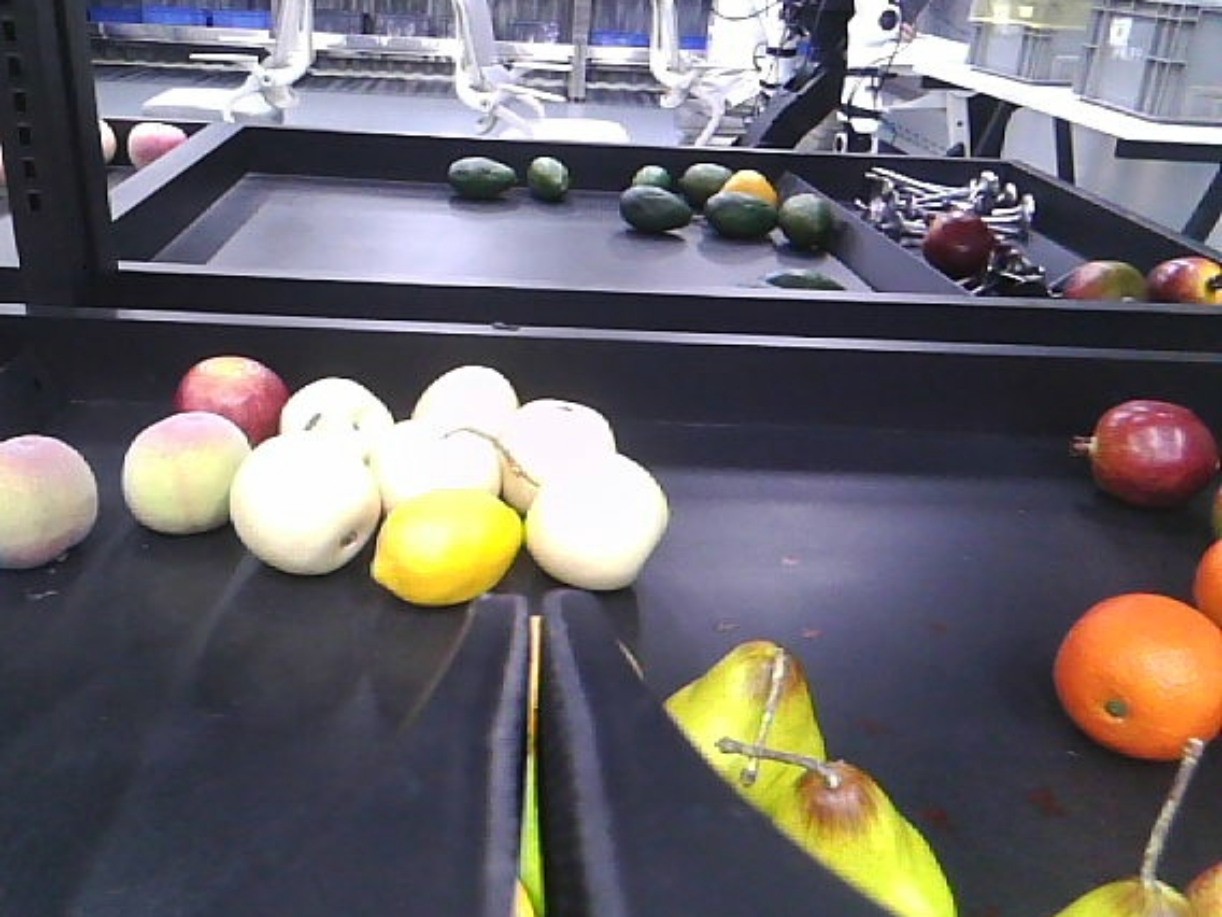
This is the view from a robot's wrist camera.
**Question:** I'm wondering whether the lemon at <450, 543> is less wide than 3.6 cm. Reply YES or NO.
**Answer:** NO.

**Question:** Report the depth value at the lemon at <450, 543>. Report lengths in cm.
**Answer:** It's about 58.6 cm away.

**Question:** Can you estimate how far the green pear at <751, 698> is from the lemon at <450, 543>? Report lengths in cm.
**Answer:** Close to 20.8 cm.

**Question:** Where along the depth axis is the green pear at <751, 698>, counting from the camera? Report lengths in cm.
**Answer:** 43.2 cm, roughly.

